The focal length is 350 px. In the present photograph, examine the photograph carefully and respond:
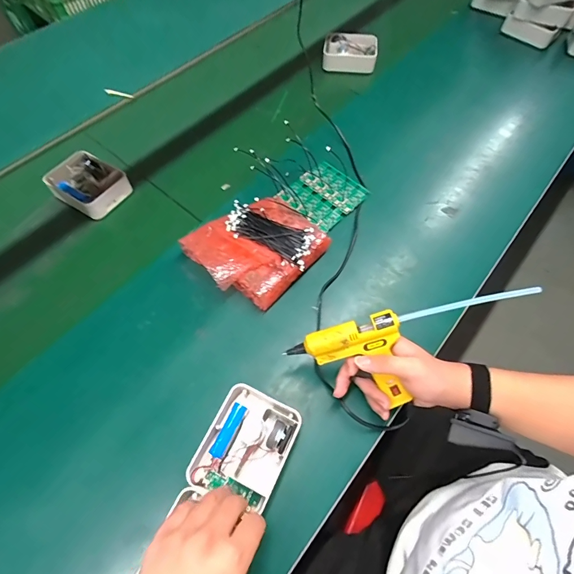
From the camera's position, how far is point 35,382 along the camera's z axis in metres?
0.54

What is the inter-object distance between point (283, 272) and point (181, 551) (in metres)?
0.36

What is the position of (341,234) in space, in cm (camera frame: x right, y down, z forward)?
(9.7, -9.4, 62.7)

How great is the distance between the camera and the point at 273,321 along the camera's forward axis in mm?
547

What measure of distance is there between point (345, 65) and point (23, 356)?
904 millimetres

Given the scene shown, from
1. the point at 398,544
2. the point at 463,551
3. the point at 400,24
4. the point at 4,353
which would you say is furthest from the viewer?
the point at 400,24

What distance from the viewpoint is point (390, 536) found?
539 millimetres

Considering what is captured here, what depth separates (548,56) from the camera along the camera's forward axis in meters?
0.90

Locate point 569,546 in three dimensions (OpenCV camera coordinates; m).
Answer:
(0.215, 0.197, 0.269)

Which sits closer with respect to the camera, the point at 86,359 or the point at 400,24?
the point at 86,359

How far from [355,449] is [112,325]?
1.415ft

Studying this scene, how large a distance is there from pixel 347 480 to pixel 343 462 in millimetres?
21

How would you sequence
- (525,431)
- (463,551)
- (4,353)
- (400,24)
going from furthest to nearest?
(400,24) → (4,353) → (525,431) → (463,551)

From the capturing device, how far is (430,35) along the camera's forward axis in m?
1.17

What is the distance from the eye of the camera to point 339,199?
65.1 cm

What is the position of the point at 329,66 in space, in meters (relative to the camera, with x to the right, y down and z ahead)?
(0.103, -0.539, 0.864)

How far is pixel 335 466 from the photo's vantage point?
444 mm

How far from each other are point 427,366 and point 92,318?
52.5cm

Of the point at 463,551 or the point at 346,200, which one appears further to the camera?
the point at 346,200

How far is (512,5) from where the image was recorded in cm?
88.9

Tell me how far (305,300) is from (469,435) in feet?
0.95

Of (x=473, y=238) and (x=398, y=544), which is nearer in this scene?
(x=398, y=544)

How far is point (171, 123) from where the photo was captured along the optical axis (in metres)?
0.97
